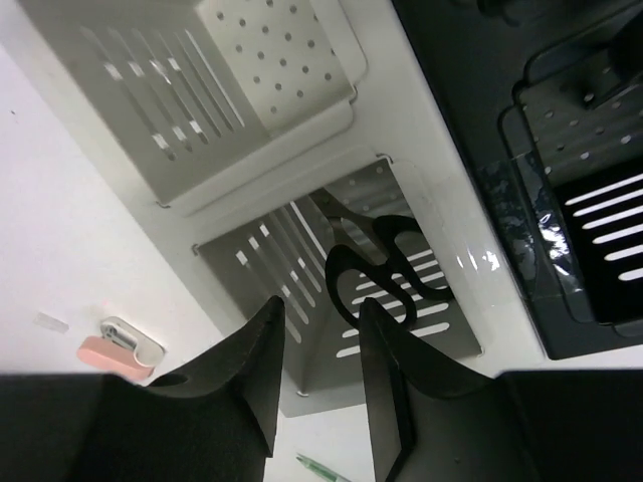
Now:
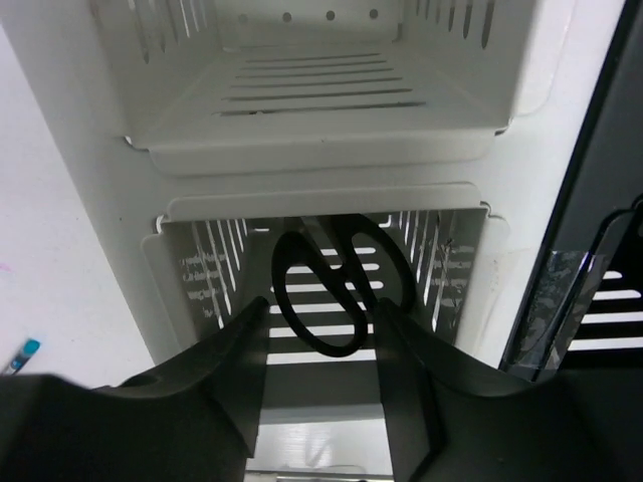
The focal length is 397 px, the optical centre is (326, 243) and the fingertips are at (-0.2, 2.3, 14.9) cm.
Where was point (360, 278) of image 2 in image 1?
[403, 267]
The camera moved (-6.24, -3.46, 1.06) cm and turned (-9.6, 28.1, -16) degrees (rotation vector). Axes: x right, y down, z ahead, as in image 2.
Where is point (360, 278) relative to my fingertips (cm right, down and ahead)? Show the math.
Match in image 1: (403, 267)
Lens distortion: small
Without the rotation = (403, 267) rotated by (9.6, -28.1, 16) degrees = (205, 192)
Shift in x = 205 - 360 = -155 px
Pixels from centre = 205 - 326 = -121 px
Depth = (focal length * move right - pixels from centre * move ahead) / shift = (397 * (-6.24) - (-121) * 1.06) / (-155) = (-2477.28 - (-128.26)) / (-155) = -2349.02 / (-155) = 15.2 cm
Right of the camera = (x - centre x) * depth / focal length = (360 - 326) * 15.2 / 397 = 1.3 cm
Down from the camera = (y - centre y) * depth / focal length = (278 - 243) * 15.2 / 397 = 1.3 cm
From the fingertips = (right, down, depth) - fingertips = (1.3, 1.3, 15.2) - (-0.2, 2.3, 14.9) = (1.5, -1.0, 0.3) cm
Between the fingers? maybe
